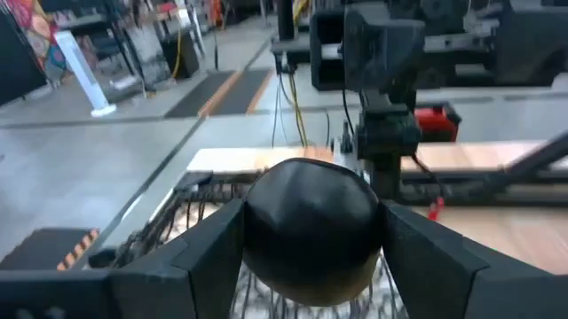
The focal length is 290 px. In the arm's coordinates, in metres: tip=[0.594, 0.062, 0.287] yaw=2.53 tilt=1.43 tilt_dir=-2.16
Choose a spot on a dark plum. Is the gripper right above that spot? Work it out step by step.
Dark plum: at (311, 229)
Going straight down, the gripper lands at: (313, 212)
Offset right in the picture: about -0.002 m
Offset up in the picture: about -0.017 m
Picture right, in the arm's axes = (cos(yaw), sin(yaw)) = (cos(2.53), sin(2.53)) = (-0.819, 0.574)
Picture up, in the arm's axes = (-sin(yaw), cos(yaw)) = (-0.574, -0.819)
Move = offset right * picture right + offset up * picture up = -0.002 * (-0.819, 0.574) + (-0.017) * (-0.574, -0.819) = (0.011, 0.013) m
Goal = tip + move = (0.594, 0.062) + (0.011, 0.013) = (0.605, 0.075) m
Length of the move = sqrt(0.011^2 + 0.013^2) = 0.017 m
Lined up (within 0.02 m)? 0.017 < 0.02, so yes
